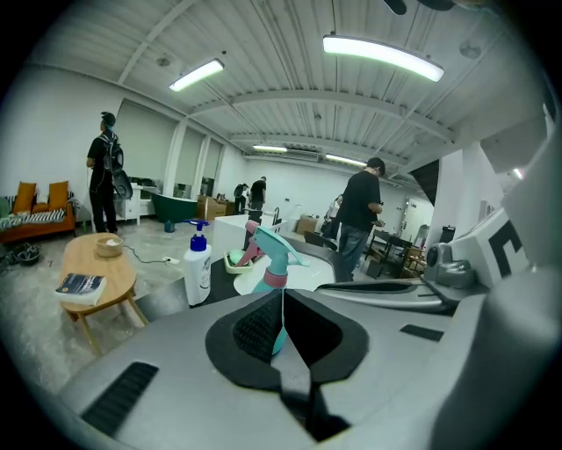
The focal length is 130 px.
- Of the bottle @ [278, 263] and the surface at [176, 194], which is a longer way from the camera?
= surface at [176, 194]
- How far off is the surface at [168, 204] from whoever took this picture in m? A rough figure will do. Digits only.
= 2.2
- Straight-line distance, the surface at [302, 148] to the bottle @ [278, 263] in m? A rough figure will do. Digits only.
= 4.6
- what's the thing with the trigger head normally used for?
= spraying liquid
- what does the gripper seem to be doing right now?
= It seems to be reaching for or gripping the teal and pink spray bottle.
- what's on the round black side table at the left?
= the table is light wood, not black; it holds a book and a small bowl
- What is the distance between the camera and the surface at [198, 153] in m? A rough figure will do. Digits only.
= 3.3
